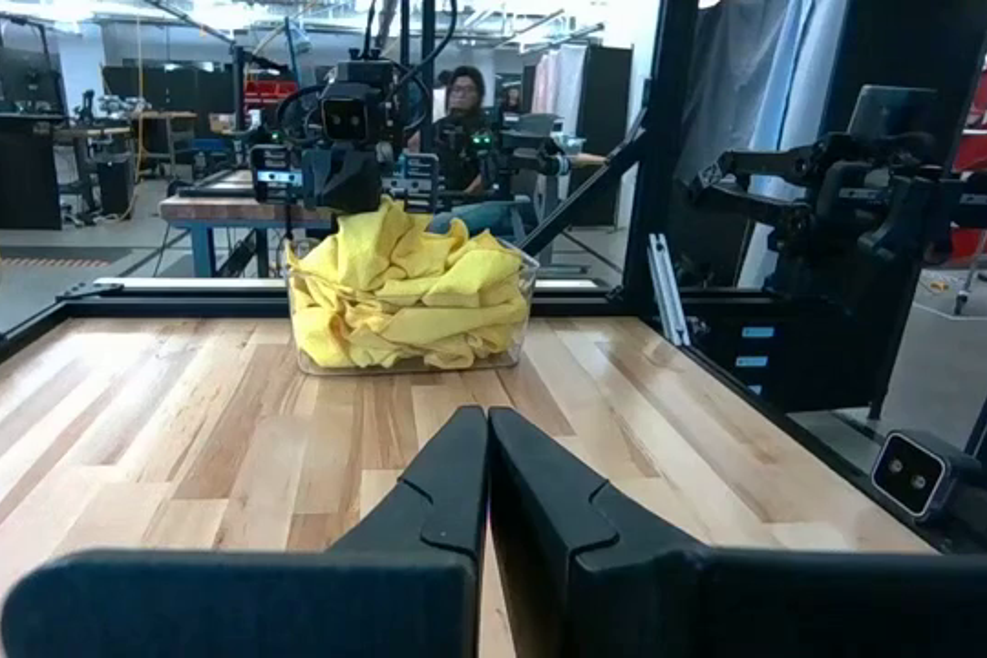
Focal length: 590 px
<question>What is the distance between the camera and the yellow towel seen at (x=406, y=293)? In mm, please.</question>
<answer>561 millimetres</answer>
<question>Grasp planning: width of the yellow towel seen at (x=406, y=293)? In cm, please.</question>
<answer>14.1 centimetres</answer>
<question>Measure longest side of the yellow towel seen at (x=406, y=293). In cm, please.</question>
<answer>22.8 centimetres</answer>
